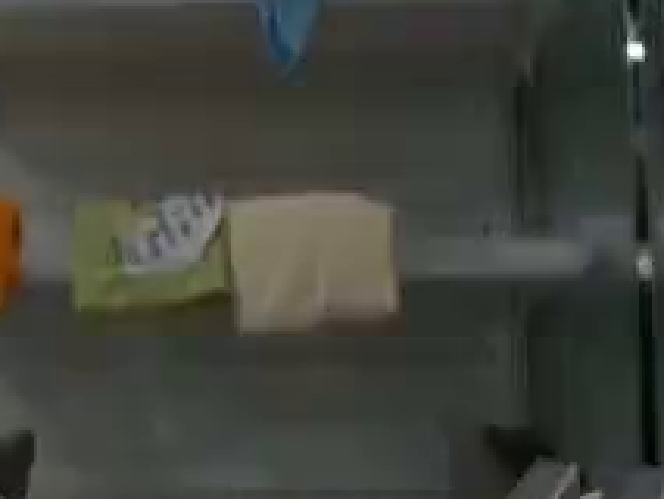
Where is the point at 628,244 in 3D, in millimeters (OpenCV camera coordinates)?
(313, -5, 1149)

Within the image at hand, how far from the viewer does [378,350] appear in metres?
1.58

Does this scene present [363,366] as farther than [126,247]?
Yes

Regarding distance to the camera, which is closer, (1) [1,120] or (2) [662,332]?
(2) [662,332]

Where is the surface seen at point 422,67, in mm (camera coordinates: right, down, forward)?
(128, -266, 1531)

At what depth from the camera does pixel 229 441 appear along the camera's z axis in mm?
1569

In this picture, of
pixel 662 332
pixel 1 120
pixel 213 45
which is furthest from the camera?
pixel 1 120

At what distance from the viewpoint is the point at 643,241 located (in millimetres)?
1122

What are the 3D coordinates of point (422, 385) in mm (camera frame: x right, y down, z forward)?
(131, 203, 1581)

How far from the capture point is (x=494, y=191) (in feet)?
5.32

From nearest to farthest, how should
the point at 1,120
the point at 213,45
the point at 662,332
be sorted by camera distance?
the point at 662,332, the point at 213,45, the point at 1,120

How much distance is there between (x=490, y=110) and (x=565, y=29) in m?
0.29

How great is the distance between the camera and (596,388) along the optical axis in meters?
1.27

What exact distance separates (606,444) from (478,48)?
56.4cm

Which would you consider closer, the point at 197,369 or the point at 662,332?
the point at 662,332

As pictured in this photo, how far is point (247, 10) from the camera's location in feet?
4.26

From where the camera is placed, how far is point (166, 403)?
157.1 cm

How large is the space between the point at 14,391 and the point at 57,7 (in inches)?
24.66

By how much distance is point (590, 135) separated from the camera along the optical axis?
49.80 inches

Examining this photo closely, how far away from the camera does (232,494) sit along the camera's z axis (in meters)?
1.53

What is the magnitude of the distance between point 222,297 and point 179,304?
5.1 centimetres

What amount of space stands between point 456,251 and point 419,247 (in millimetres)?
45

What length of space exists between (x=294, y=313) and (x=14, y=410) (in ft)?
1.98
